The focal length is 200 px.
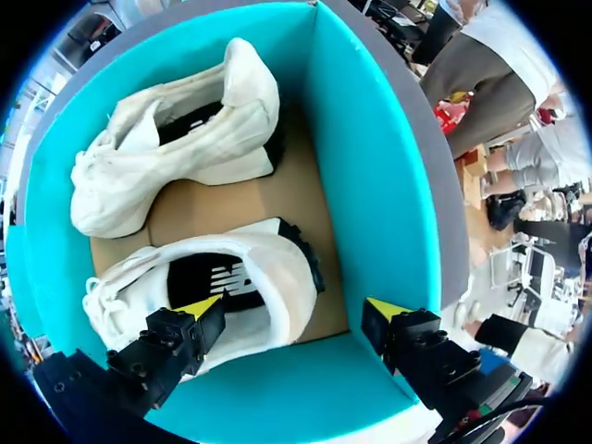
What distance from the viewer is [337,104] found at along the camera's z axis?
117 mm

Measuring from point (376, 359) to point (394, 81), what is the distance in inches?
14.90

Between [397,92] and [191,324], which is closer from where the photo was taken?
[191,324]

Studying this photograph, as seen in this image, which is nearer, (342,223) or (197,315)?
(197,315)

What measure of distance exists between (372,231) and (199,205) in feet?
0.56

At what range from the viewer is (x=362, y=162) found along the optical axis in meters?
0.11

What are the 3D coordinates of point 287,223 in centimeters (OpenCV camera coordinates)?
(-0.7, -0.3, 18.7)

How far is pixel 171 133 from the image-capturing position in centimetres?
15.0

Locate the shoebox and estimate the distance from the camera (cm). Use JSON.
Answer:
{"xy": [369, 166], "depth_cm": 10.3}

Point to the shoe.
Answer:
[250,278]

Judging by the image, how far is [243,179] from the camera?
0.19 metres

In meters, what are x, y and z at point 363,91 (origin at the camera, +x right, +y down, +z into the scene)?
(0.037, -0.073, 0.083)

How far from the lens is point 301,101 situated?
0.20 metres

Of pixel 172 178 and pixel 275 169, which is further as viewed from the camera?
pixel 275 169

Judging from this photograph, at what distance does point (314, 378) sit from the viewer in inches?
5.15

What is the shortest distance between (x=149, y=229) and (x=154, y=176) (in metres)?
0.11

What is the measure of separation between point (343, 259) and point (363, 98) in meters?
0.14

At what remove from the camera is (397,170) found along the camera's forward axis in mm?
79

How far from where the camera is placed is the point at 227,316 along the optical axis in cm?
14.6
